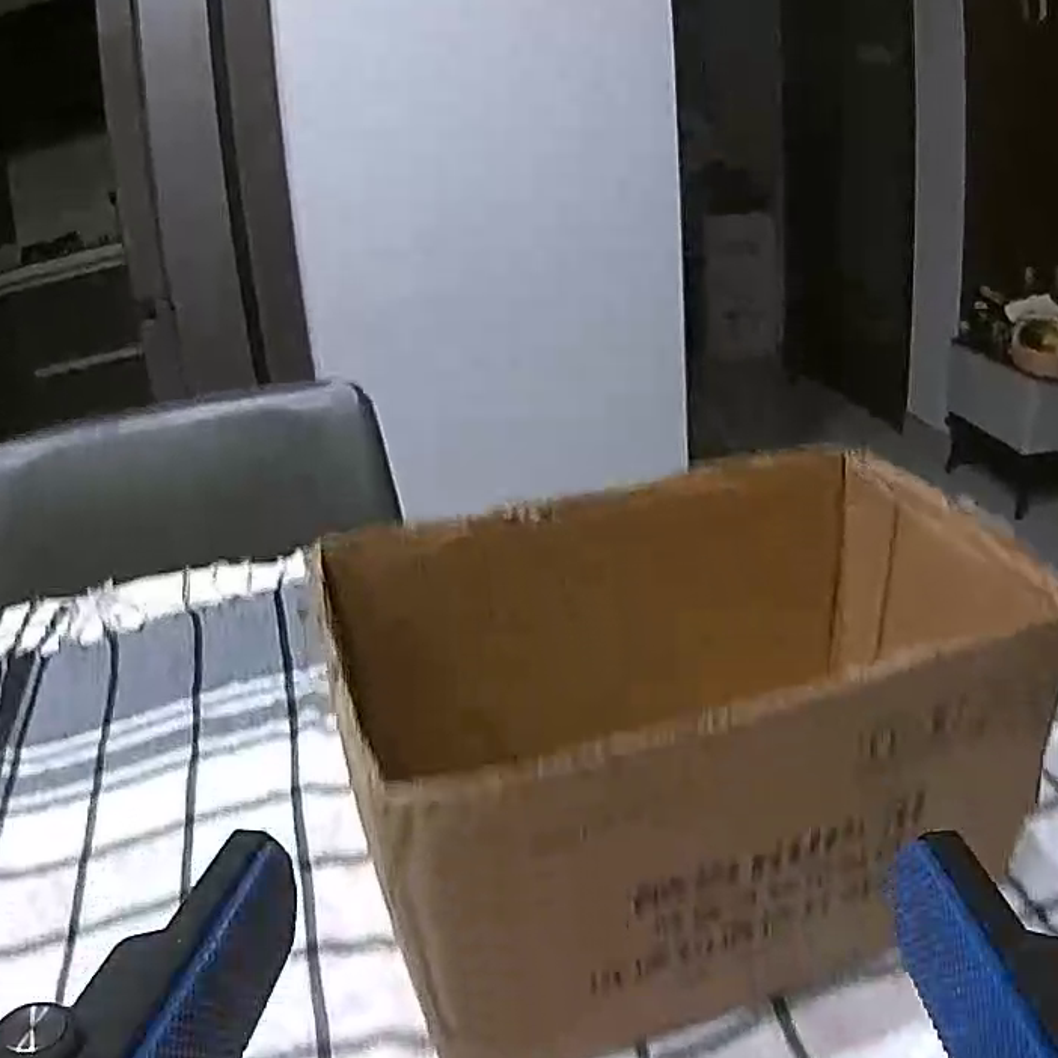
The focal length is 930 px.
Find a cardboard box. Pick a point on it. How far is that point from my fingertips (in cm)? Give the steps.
Where the fingertips would meet: at (591, 840), depth ≈ 13.1 cm
Cardboard box: at (624, 781), depth ≈ 23.5 cm
Forward = object depth - fingertip depth = 23.5 - 13.1 = 10.4 cm
Right of the fingertips ≈ 0.8 cm
Down from the fingertips ≈ 1.2 cm
Total distance = sqrt(forward^2 + right^2 + down^2) = sqrt(10.4^2 + 0.8^2 + 1.2^2) = 10.5 cm
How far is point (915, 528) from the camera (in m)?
0.362
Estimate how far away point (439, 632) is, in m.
0.363
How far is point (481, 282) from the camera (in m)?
1.361
